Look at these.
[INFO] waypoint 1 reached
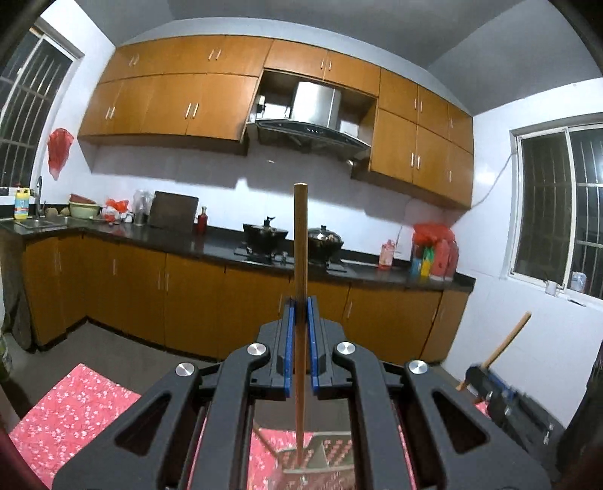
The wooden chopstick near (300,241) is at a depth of 0.3 feet.
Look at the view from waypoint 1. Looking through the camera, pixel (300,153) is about 6.0 feet away.
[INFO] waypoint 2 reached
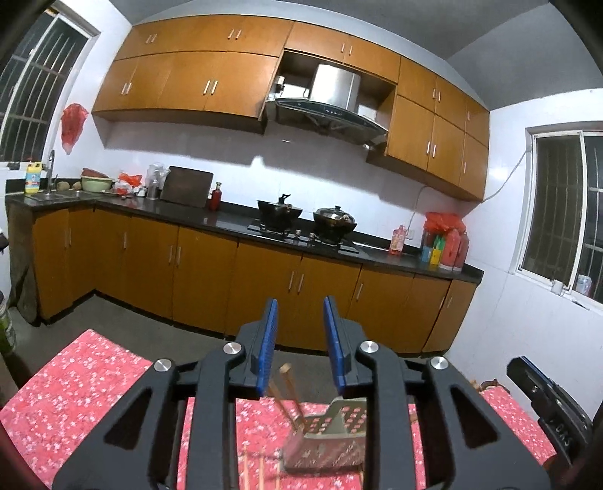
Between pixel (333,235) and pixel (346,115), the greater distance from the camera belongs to pixel (333,235).
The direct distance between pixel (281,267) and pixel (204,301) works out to 1.8 feet.
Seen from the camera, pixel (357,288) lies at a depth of 4.7 feet.
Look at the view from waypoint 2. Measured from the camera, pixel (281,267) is 4.4 feet away.
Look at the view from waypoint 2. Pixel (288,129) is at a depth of 5.7 feet.
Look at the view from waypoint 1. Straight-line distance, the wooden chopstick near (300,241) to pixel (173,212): 6.1 feet.
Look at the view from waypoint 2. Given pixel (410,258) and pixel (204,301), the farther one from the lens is pixel (410,258).
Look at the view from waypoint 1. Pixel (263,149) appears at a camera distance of 5.8 feet.
